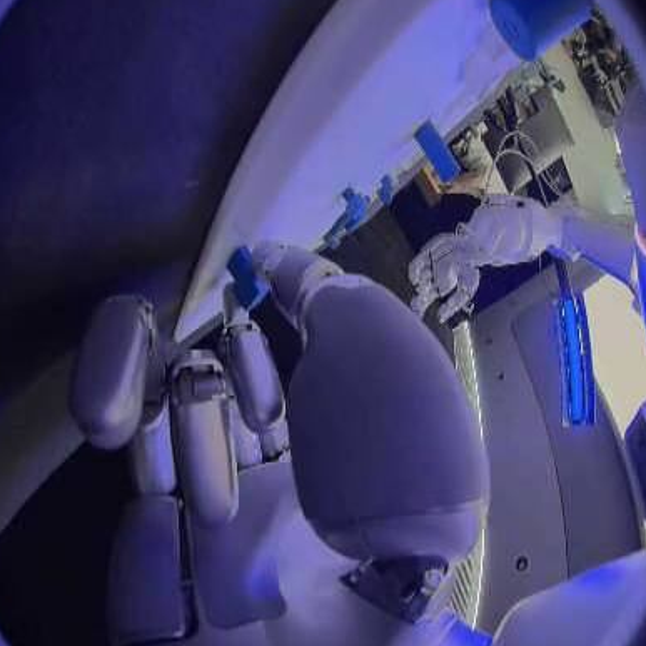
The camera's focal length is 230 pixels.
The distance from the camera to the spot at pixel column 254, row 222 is 8 cm.
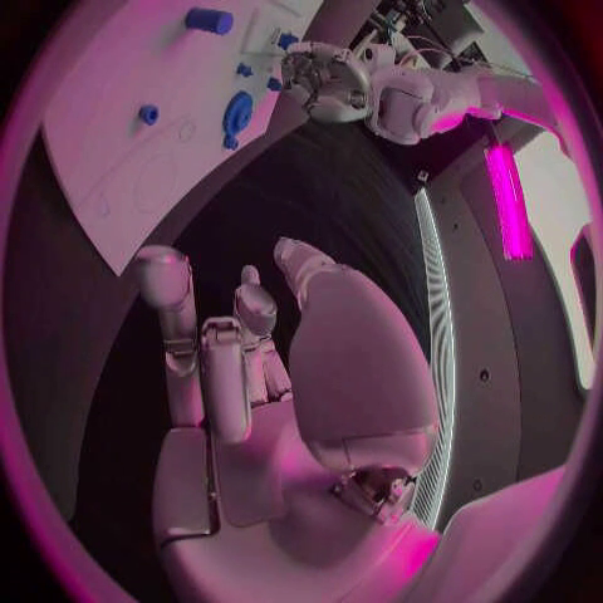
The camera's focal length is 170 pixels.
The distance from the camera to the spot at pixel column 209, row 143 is 19 cm.
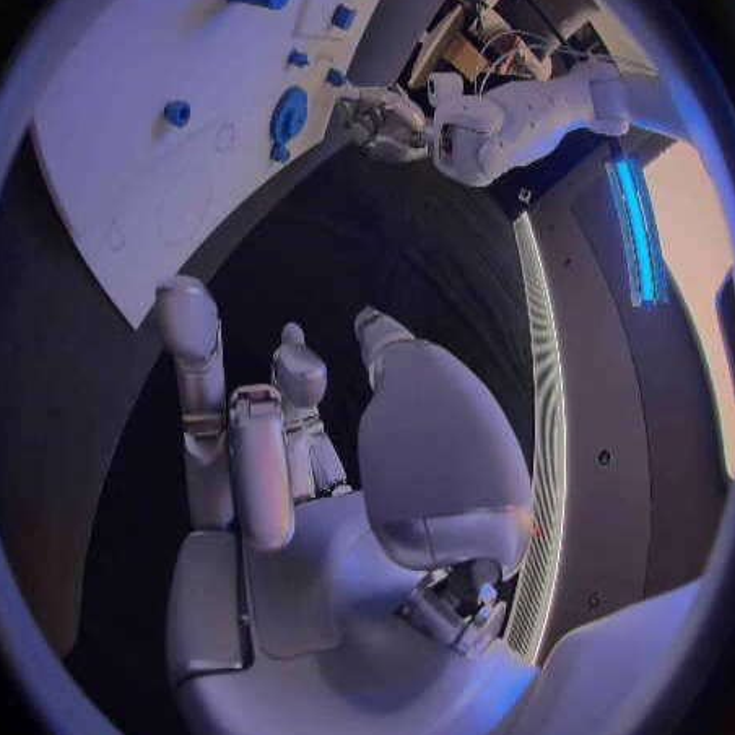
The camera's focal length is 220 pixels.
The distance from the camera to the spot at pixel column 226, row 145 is 14 cm.
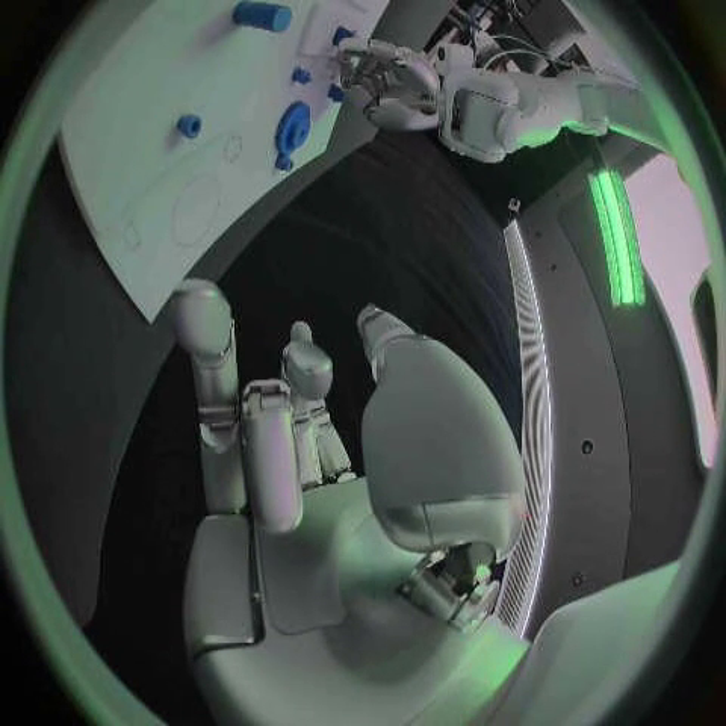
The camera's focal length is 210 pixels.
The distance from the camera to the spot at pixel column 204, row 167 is 12 cm.
